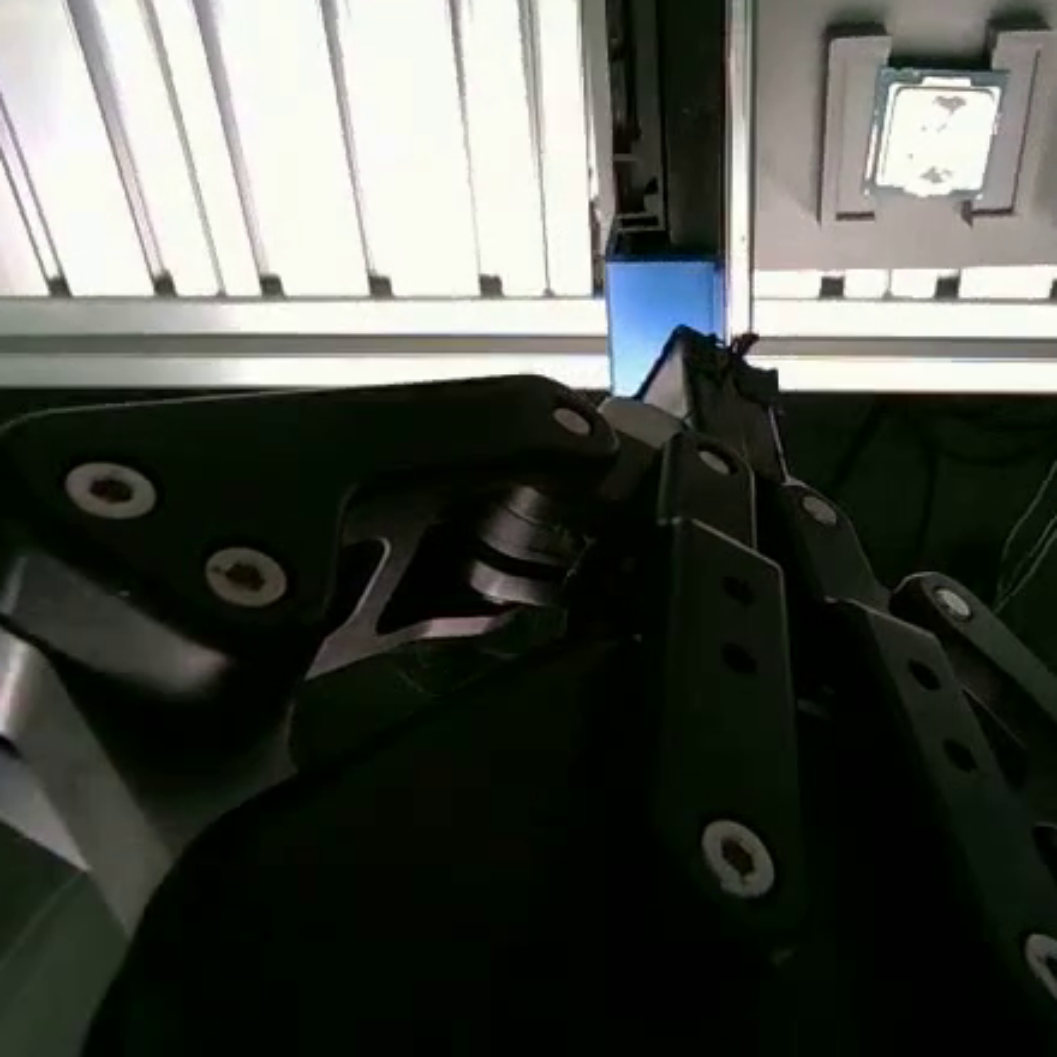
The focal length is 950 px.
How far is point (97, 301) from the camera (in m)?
0.342
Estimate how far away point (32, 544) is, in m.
0.067
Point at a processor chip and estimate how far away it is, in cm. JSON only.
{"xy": [935, 118], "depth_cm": 27.9}
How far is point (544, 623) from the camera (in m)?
0.110
